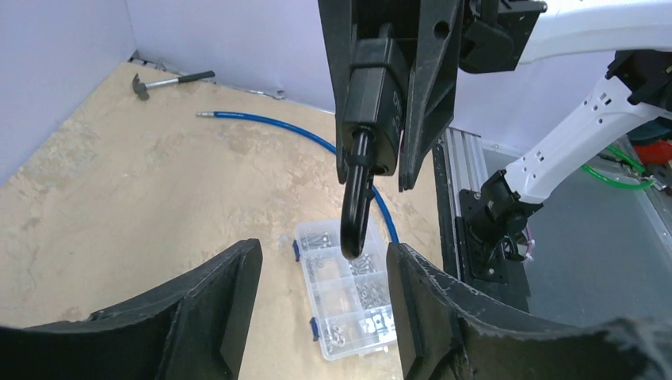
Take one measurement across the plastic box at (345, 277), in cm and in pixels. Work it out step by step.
Physical size: about 20.0 cm
Edge pixels: (335, 219), (358, 353)
Size in the image = sqrt((358 - 335)^2 + (353 - 219)^2) = 136 px
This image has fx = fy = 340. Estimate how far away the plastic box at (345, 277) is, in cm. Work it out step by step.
Depth = focal length * physical size / size in the image = 340 * 20.0 / 136 = 50.0 cm
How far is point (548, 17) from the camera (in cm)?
29.0
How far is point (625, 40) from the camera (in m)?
0.324
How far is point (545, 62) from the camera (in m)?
0.689
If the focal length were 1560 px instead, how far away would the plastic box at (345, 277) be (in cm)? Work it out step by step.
Depth = focal length * physical size / size in the image = 1560 * 20.0 / 136 = 229.4 cm
